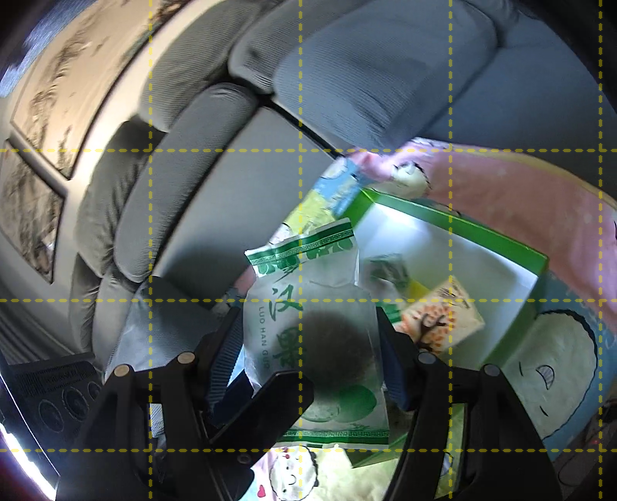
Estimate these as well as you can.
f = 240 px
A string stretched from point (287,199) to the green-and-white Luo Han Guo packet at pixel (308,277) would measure 53 centimetres.
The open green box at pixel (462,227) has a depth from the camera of 17 centimetres.
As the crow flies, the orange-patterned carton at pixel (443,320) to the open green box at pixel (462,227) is 8 centimetres.
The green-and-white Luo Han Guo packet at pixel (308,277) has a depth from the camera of 11 centimetres.
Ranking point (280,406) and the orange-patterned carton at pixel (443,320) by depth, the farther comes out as the orange-patterned carton at pixel (443,320).
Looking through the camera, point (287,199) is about 62 centimetres away.
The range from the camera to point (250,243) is 65 centimetres.
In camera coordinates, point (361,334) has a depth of 9 centimetres.
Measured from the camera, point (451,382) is 6 centimetres away.
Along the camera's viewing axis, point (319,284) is 11 centimetres out.
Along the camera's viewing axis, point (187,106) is 51 centimetres out.
